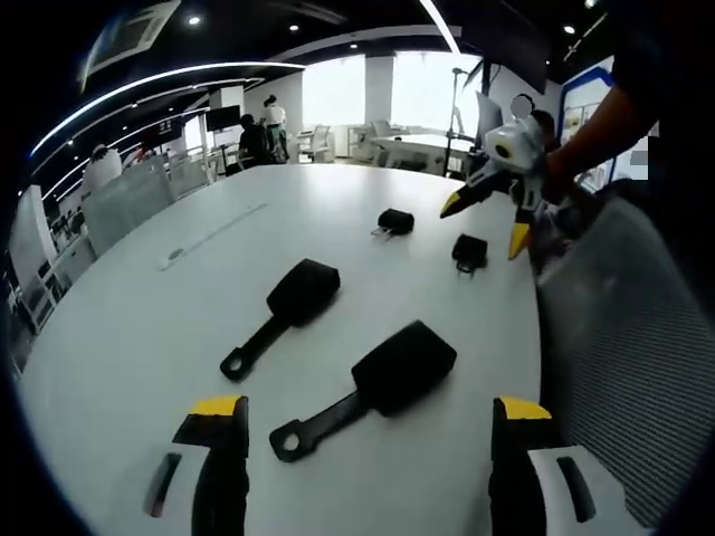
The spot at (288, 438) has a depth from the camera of 5.7 inches.
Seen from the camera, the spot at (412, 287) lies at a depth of 10.9 inches.
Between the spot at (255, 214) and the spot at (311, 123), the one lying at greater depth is the spot at (311, 123).
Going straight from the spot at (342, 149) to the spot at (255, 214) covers 162.9 inches.
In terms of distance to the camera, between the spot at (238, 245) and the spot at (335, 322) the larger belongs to the spot at (238, 245).
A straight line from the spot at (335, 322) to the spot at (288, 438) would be 4.9 inches long.
